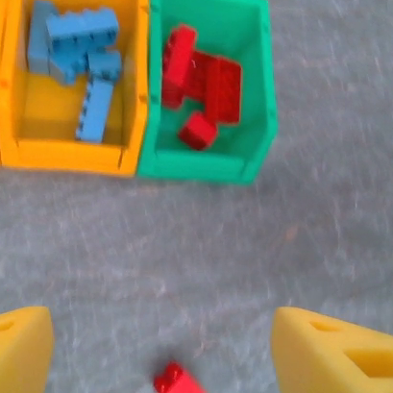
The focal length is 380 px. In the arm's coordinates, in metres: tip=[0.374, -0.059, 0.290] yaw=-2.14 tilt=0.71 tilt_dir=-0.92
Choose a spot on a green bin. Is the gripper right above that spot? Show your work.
Green bin: at (261, 68)
Where the gripper would land: (81, 280)
Gap right in the image ≈ 0.159 m
Gap up in the image ≈ 0.197 m
Image right, in the arm's axes = (cos(yaw), sin(yaw)) = (cos(-2.14), sin(-2.14)) = (-0.539, -0.842)
Image up, in the arm's axes = (-sin(yaw), cos(yaw)) = (0.842, -0.539)
Move = gap right · image right + gap up · image up = 0.159 · (-0.539, -0.842) + 0.197 · (0.842, -0.539) = (0.080, -0.240) m
New position = tip + move = (0.374, -0.059) + (0.080, -0.240) = (0.454, -0.299) m
Distance to move = √(0.080² + (-0.240)²) = 0.253 m
Lined up (within 0.02 m)? 0.253 ≥ 0.02, so no
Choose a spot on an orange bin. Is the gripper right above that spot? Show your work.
Orange bin: at (133, 79)
Where the gripper would land: (81, 280)
Gap right in the image ≈ 0.037 m
Gap up in the image ≈ 0.178 m
Image right, in the arm's axes = (cos(yaw), sin(yaw)) = (cos(-2.14), sin(-2.14)) = (-0.539, -0.842)
Image up, in the arm's axes = (-sin(yaw), cos(yaw)) = (0.842, -0.539)
Move = gap right · image right + gap up · image up = 0.037 · (-0.539, -0.842) + 0.178 · (0.842, -0.539) = (0.130, -0.127) m
New position = tip + move = (0.374, -0.059) + (0.130, -0.127) = (0.504, -0.186) m
Distance to move = √(0.130² + (-0.127)²) = 0.182 m
Lined up (within 0.02 m)? 0.182 ≥ 0.02, so no
